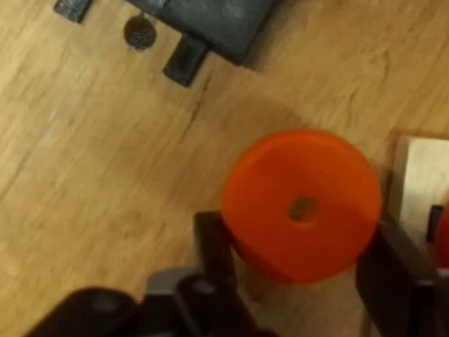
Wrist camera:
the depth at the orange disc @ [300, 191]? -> Roughly 15.9 cm
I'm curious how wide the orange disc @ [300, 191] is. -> Roughly 3.7 cm
